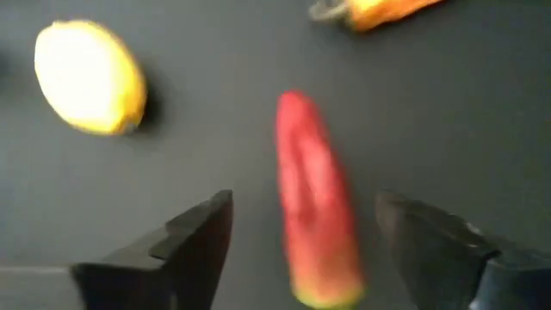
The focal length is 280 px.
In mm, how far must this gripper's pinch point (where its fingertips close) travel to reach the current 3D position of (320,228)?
41

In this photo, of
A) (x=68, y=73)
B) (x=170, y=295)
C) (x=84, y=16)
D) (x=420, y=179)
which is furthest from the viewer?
(x=84, y=16)

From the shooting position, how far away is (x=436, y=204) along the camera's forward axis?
0.171 m

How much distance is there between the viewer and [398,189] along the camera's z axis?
173mm

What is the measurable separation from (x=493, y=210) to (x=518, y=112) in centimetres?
6.4

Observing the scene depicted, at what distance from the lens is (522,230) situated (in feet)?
0.549

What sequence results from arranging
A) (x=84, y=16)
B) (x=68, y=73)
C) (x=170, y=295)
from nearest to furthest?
(x=170, y=295) → (x=68, y=73) → (x=84, y=16)

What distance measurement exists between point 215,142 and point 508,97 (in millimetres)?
188

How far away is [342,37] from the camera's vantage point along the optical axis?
18.3 centimetres

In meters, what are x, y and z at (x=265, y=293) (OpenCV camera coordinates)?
(-0.008, 0.084, 0.173)

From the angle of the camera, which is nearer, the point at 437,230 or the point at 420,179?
the point at 437,230

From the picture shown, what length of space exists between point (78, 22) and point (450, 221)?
0.818 feet

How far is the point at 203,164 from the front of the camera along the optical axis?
181 mm

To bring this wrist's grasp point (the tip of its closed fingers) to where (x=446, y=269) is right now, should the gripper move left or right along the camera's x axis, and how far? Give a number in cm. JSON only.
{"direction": "right", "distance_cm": 3.1}

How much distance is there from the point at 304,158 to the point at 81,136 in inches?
6.03

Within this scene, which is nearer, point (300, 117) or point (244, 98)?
point (300, 117)

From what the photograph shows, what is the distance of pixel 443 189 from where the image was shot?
0.172 meters

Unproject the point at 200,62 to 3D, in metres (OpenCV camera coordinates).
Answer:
(-0.052, -0.064, 0.187)

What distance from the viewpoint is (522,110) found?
0.566 ft

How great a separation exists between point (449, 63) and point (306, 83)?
0.092 meters

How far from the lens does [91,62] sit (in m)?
0.148

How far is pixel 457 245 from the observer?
0.209 feet

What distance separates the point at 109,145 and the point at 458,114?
0.749ft

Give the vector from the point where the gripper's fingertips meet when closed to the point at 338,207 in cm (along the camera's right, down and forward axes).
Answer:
(2.2, 0.8, 3.9)

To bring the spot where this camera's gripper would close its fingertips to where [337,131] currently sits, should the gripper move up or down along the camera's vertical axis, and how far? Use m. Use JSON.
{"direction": "up", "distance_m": 0.036}

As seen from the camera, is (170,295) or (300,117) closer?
(170,295)

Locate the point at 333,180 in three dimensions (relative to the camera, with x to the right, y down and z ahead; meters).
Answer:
(0.030, 0.012, 0.150)
